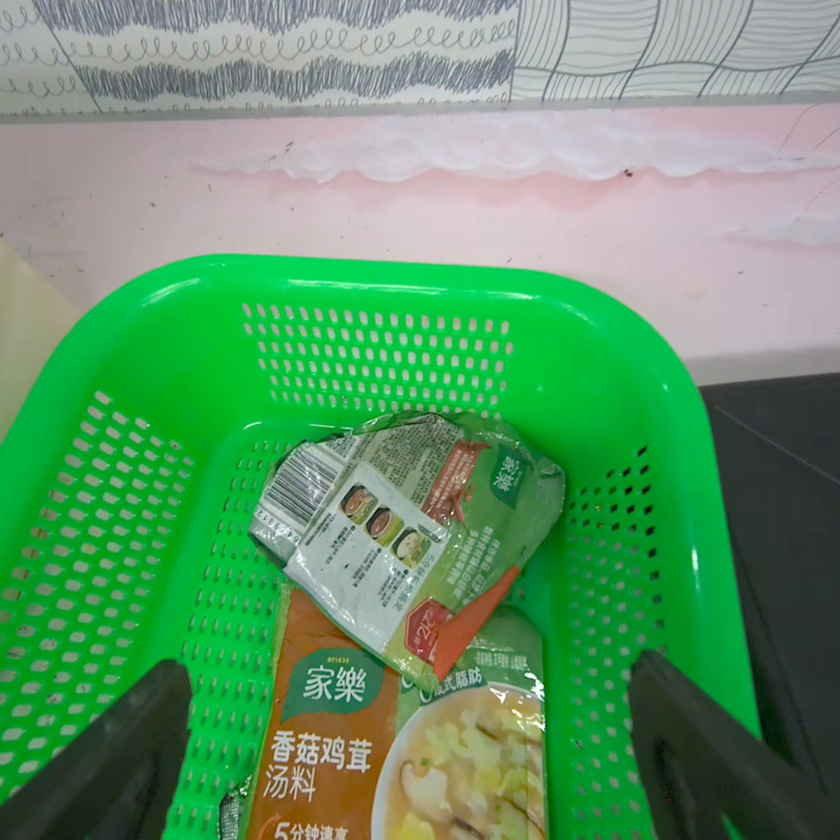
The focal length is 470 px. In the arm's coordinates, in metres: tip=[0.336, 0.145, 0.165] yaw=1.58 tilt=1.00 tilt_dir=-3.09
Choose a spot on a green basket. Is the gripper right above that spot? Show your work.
Green basket: at (144, 349)
Spot straight below the gripper: (426, 694)
Gap right in the image ~ -0.128 m
Gap up in the image ~ 0.130 m
Image right, in the arm's axes = (cos(yaw), sin(yaw)) = (cos(1.58), sin(1.58)) = (-0.009, 1.000)
Image up, in the arm's axes = (-sin(yaw), cos(yaw)) = (-1.000, -0.009)
Move = gap right * image right + gap up * image up = -0.128 * (-0.009, 1.000) + 0.130 * (-1.000, -0.009) = (-0.129, -0.129) m
Goal = tip + move = (0.336, 0.145) + (-0.129, -0.129) = (0.207, 0.016) m
Distance to move = sqrt((-0.129)**2 + (-0.129)**2) = 0.182 m
Lined up (within 0.02 m)? 0.182 >= 0.02, so no
